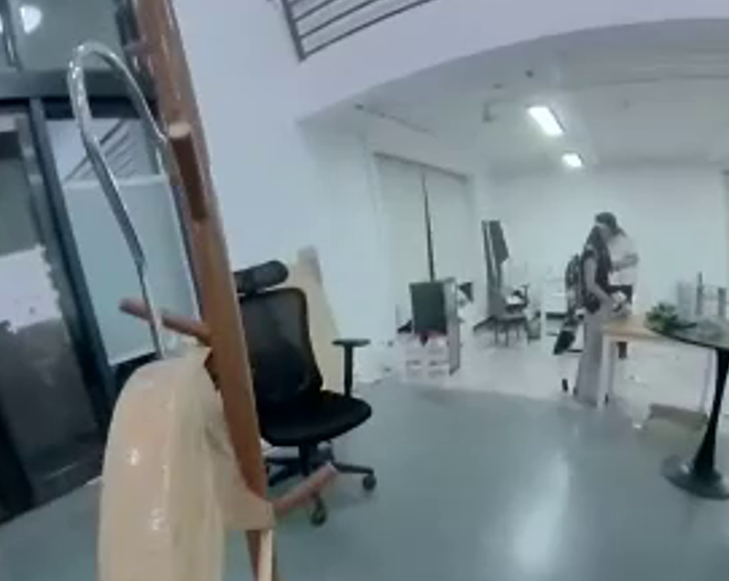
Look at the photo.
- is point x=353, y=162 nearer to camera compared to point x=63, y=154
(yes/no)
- No
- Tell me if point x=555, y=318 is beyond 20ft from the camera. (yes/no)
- Yes
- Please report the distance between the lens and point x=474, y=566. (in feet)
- Approximately 5ft
